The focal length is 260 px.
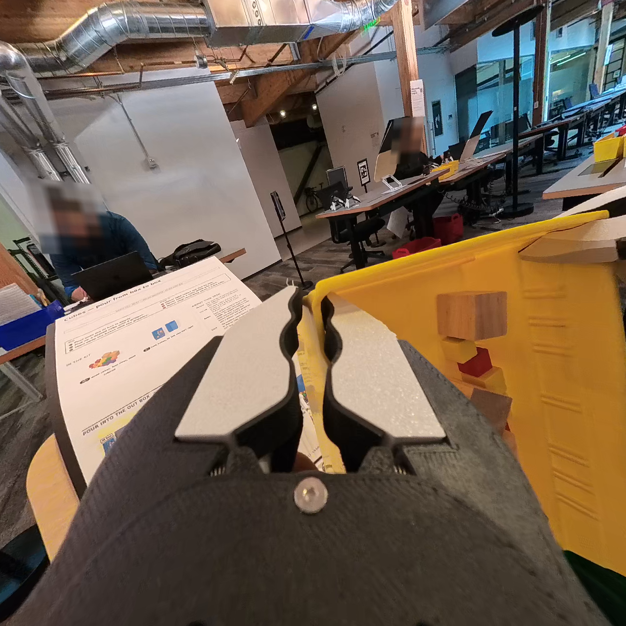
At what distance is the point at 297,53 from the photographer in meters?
4.553

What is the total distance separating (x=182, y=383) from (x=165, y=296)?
44.4 centimetres

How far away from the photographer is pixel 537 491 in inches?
9.26

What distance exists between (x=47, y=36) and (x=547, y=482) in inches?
177.62

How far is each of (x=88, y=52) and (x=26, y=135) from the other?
1120mm

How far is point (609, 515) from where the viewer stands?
0.204 metres

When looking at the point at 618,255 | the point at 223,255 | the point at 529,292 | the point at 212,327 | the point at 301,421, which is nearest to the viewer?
the point at 618,255

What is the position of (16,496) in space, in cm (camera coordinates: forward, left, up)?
(173.5, 195.7, -120.9)

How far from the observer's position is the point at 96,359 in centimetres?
36.5

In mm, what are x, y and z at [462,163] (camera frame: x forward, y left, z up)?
(3156, -1797, 1793)

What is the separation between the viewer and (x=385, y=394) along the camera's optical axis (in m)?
0.073

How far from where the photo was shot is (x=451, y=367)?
221 mm

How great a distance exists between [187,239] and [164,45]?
2268 mm

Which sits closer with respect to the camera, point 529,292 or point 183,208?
point 529,292

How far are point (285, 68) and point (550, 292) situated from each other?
5526 millimetres

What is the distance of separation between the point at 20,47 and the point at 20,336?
8.909ft

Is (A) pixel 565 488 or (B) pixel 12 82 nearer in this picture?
(A) pixel 565 488

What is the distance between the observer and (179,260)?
5.421 feet

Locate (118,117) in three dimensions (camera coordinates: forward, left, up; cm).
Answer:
(340.5, 251.7, 253.0)

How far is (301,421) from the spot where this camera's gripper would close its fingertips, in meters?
0.237

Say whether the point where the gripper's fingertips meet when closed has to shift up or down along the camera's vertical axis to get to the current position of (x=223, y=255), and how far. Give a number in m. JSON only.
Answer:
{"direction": "up", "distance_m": 0.337}

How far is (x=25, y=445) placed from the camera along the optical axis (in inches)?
88.38

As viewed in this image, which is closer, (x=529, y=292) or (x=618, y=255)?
(x=618, y=255)

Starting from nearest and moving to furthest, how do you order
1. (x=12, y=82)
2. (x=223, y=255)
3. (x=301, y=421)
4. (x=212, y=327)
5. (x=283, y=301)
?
(x=283, y=301) < (x=301, y=421) < (x=212, y=327) < (x=223, y=255) < (x=12, y=82)

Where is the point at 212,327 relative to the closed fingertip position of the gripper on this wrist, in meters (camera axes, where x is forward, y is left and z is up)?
(0.256, 0.153, -0.032)

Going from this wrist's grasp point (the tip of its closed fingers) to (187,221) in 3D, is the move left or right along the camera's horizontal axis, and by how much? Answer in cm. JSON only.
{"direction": "left", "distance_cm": 192.8}

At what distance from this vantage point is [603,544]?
206 mm
